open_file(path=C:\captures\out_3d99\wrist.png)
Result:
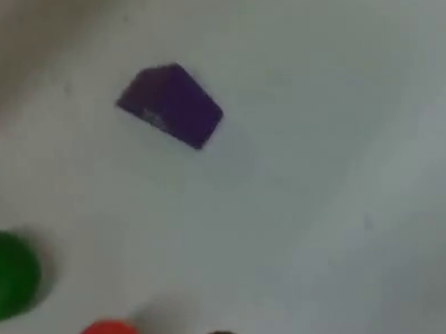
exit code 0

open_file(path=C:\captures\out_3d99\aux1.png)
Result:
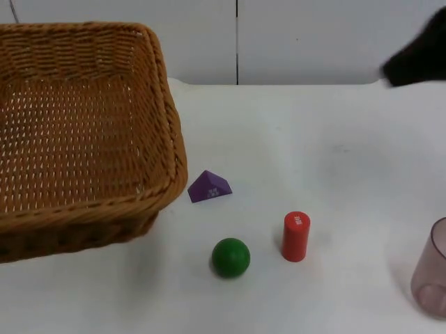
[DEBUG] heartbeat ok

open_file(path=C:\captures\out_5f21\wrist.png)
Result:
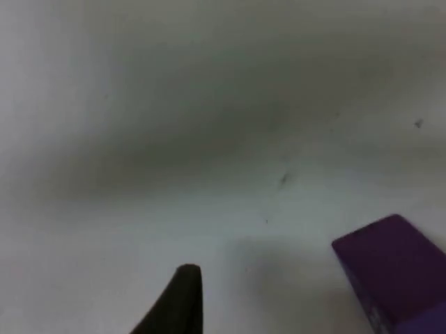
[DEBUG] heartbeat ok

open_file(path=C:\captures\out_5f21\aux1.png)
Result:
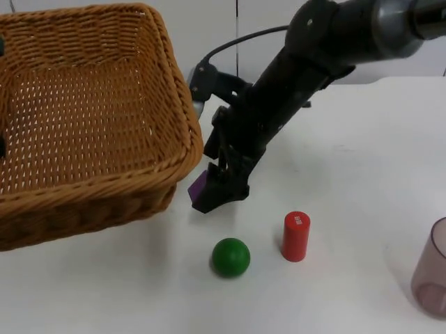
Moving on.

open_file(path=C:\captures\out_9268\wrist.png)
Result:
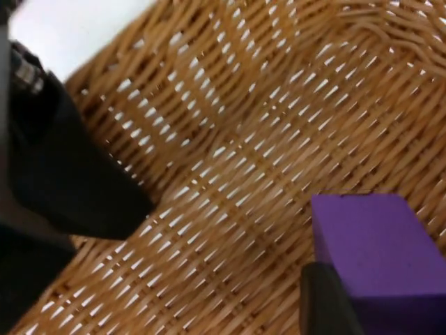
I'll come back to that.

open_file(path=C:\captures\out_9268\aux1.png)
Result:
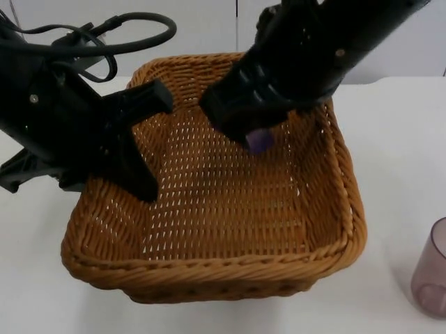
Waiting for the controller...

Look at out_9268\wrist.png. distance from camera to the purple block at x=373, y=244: 12.2 cm.
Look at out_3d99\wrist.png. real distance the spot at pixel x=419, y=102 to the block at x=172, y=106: 15.0 cm.
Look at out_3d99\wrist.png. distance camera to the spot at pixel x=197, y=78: 41.5 cm.
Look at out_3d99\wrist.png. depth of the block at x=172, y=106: 38.2 cm.
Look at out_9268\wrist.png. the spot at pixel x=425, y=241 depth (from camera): 12.5 cm.
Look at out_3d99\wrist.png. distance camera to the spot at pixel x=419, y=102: 41.1 cm.
